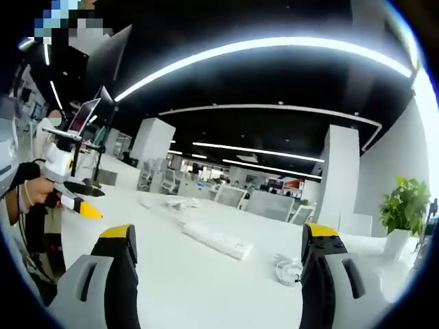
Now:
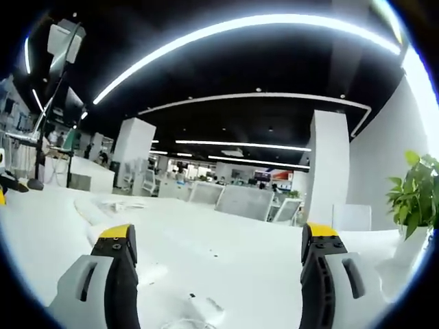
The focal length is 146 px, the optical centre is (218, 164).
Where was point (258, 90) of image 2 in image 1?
[280, 103]
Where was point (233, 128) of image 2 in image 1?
[251, 135]
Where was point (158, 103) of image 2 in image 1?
[181, 106]
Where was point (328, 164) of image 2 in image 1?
[339, 176]
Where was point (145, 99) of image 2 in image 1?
[169, 101]
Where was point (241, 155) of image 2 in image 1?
[256, 161]
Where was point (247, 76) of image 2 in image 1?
[271, 89]
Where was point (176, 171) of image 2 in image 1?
[191, 171]
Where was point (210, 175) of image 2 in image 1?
[223, 178]
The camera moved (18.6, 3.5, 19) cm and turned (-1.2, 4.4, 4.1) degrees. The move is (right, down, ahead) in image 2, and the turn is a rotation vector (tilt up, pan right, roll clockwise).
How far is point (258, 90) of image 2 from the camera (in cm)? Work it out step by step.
Match in image 1: (280, 103)
Lens distortion: too large to triangulate
Depth ≈ 250.3 cm
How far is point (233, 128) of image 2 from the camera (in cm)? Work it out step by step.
Match in image 1: (251, 135)
Lens distortion: small
With the camera's turn undone = (251, 135) rotated by (1.2, -4.4, -4.1) degrees = (237, 130)
Parallax in x = 237 − 233 = 4 px, too small to triangulate
Depth ≈ 423.8 cm
